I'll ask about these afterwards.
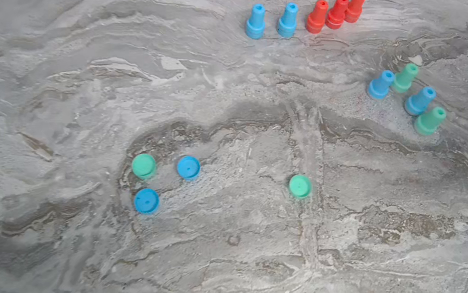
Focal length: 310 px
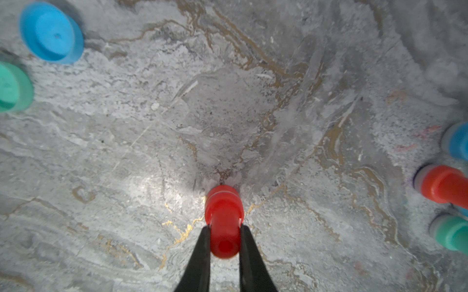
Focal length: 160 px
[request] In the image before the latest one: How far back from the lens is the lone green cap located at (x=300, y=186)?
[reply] 36.0 cm
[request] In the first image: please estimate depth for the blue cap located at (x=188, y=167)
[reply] 35.5 cm
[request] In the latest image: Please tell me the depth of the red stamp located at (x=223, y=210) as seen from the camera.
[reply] 9.4 cm
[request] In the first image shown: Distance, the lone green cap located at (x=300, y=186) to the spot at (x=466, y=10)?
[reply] 42.9 cm
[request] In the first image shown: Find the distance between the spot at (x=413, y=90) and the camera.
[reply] 44.4 cm
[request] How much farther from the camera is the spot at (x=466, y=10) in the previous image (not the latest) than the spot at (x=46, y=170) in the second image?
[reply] 42.4 cm
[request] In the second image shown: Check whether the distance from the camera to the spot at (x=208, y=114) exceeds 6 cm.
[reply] Yes
